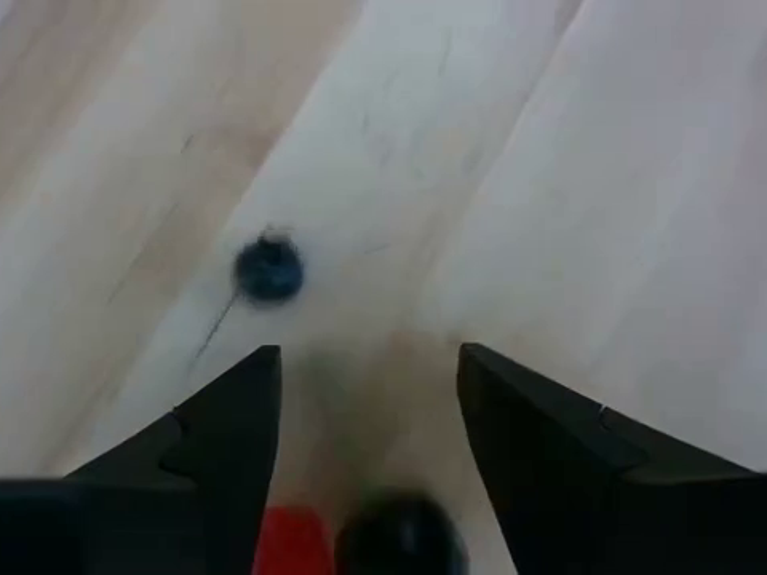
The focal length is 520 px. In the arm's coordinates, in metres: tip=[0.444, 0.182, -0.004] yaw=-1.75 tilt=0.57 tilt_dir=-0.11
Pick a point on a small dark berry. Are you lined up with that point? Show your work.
Small dark berry: pixel (267, 270)
Going straight down, the gripper lands at: (380, 373)
Offset right in the image ≈ -0.023 m
Offset up in the image ≈ 0.020 m
Image right, in the arm's axes = (cos(yaw), sin(yaw)) = (cos(-1.75), sin(-1.75)) = (-0.178, -0.984)
Image up, in the arm's axes = (-sin(yaw), cos(yaw)) = (0.984, -0.178)
Move = offset right × image right + offset up × image up = -0.023 × (-0.178, -0.984) + 0.020 × (0.984, -0.178) = (0.024, 0.019) m
Target = tip + move = (0.444, 0.182) + (0.024, 0.019) = (0.468, 0.201) m
Length of the move = √(0.024² + 0.019²) = 0.031 m
Lined up (within 0.02 m)? 0.031 ≥ 0.02, so no
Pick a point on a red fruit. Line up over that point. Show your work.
Red fruit: pixel (290, 545)
Going straight down, the gripper lands at: (380, 373)
Offset right in the image ≈ -0.018 m
Offset up in the image ≈ -0.035 m
Image right, in the arm's axes = (cos(yaw), sin(yaw)) = (cos(-1.75), sin(-1.75)) = (-0.178, -0.984)
Image up, in the arm's axes = (-sin(yaw), cos(yaw)) = (0.984, -0.178)
Move = offset right × image right + offset up × image up = -0.018 × (-0.178, -0.984) + (-0.035) × (0.984, -0.178) = (-0.031, 0.024) m
Target = tip + move = (0.444, 0.182) + (-0.031, 0.024) = (0.413, 0.206) m
Length of the move = √((-0.031)² + 0.024²) = 0.039 m
Lined up before moving (within 0.02 m)? 0.039 ≥ 0.02, so no
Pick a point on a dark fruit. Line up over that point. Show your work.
Dark fruit: pixel (401, 535)
Going straight down, the gripper lands at: (380, 373)
Offset right in the image ≈ 0.004 m
Offset up in the image ≈ -0.032 m
Image right, in the arm's axes = (cos(yaw), sin(yaw)) = (cos(-1.75), sin(-1.75)) = (-0.178, -0.984)
Image up, in the arm's axes = (-sin(yaw), cos(yaw)) = (0.984, -0.178)
Move = offset right × image right + offset up × image up = 0.004 × (-0.178, -0.984) + (-0.032) × (0.984, -0.178) = (-0.032, 0.002) m
Target = tip + move = (0.444, 0.182) + (-0.032, 0.002) = (0.412, 0.184) m
Length of the move = √((-0.032)² + 0.002²) = 0.032 m
Lined up before moving (within 0.02 m)? 0.032 ≥ 0.02, so no
